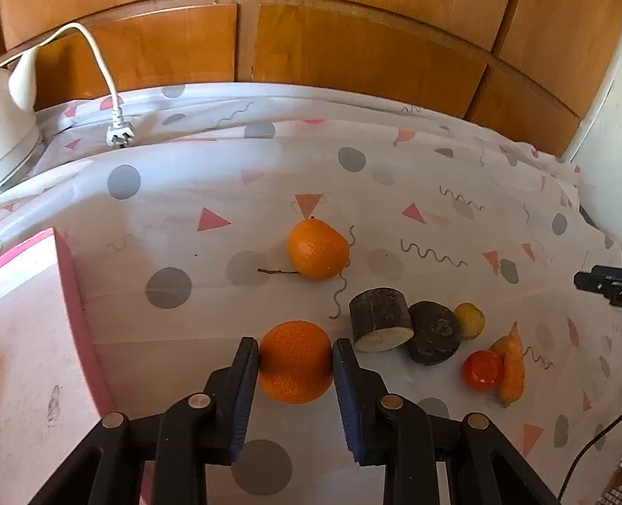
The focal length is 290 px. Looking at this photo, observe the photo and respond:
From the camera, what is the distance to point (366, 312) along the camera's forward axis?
156 mm

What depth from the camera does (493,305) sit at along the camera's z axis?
216 mm

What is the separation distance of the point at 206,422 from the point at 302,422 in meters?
0.088

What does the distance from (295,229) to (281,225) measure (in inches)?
1.56

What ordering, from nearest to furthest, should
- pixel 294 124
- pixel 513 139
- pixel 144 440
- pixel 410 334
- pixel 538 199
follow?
pixel 144 440 < pixel 410 334 < pixel 294 124 < pixel 538 199 < pixel 513 139

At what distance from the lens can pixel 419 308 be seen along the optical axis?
0.568ft

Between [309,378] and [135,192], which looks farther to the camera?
[135,192]

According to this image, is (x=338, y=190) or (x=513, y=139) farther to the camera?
(x=513, y=139)

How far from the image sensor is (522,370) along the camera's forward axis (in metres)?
0.147

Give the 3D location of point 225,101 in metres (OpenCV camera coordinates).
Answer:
(-0.104, -0.192, 0.320)

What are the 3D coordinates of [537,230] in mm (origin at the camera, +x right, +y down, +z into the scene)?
(306, -35, 303)

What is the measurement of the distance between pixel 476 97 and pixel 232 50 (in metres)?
0.400

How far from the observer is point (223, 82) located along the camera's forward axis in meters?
0.333

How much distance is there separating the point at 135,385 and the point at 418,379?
6.62 inches

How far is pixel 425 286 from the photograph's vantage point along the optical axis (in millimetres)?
214

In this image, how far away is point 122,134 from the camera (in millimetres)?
240

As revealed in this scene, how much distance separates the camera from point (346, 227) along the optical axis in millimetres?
236

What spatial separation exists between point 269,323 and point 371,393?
0.101 meters

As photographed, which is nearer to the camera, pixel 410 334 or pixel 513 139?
pixel 410 334

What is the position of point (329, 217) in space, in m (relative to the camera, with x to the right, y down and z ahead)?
(0.015, -0.029, 0.239)

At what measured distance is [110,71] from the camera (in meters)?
0.266

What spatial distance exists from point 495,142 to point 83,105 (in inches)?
26.56

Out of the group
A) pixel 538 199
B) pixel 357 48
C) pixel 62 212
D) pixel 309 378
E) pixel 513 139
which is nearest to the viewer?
pixel 309 378
